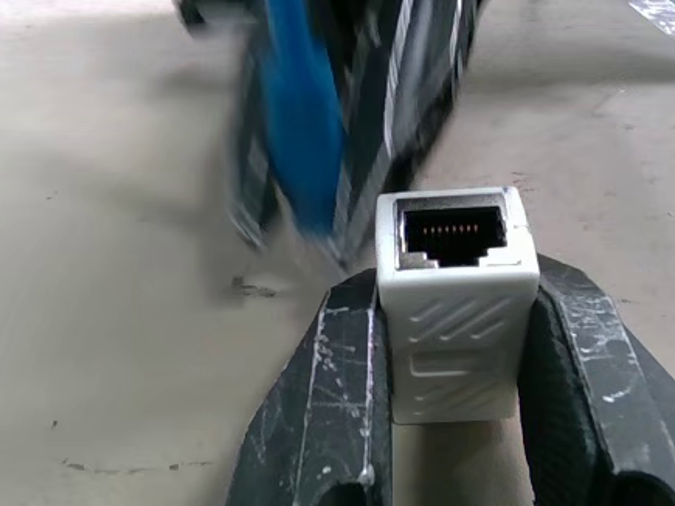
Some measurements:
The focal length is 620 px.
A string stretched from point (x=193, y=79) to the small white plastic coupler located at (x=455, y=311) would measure four inches.
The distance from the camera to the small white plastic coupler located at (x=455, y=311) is three inches.
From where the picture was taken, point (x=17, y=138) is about six inches away.
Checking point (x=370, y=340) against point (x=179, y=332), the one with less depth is point (x=370, y=340).
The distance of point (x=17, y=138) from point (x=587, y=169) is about five inches.
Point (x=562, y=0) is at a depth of eight inches.
